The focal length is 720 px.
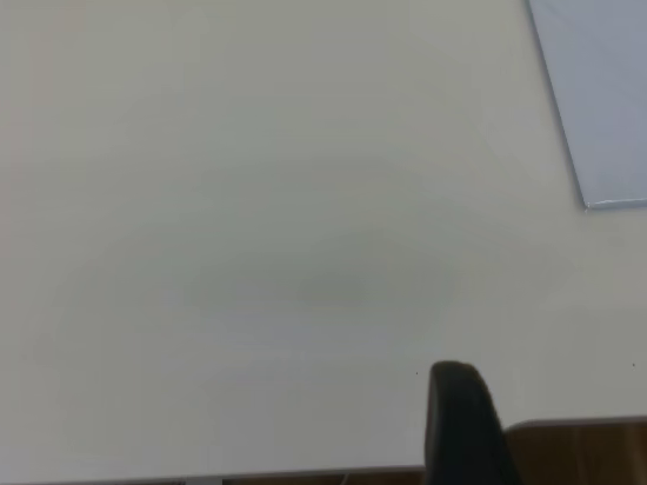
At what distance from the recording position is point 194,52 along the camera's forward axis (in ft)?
1.94

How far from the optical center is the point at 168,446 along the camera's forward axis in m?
0.44

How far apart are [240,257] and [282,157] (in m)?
0.09

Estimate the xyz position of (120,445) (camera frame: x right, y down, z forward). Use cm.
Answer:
(-12.5, 12.5, 44.5)

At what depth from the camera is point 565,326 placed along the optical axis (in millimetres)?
478

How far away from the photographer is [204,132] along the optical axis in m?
0.55

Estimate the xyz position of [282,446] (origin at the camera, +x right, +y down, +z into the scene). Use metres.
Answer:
(-0.025, 0.126, 0.443)

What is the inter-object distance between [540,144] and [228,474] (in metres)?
0.33

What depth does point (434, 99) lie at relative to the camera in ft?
1.86

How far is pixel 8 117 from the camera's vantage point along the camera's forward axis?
56.4cm

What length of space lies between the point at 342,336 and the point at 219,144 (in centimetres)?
18.1

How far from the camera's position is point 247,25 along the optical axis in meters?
0.60

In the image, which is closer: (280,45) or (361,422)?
(361,422)

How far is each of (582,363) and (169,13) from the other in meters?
0.43

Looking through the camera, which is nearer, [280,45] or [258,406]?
[258,406]

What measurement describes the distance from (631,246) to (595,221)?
1.13 inches

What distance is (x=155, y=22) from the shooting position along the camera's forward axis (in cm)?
60.6

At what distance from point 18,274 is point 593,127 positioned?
0.43 m

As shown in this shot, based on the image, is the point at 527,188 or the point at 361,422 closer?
the point at 361,422

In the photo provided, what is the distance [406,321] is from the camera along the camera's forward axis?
481 mm

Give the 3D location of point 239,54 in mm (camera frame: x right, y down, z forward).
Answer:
(-68, -153, 589)
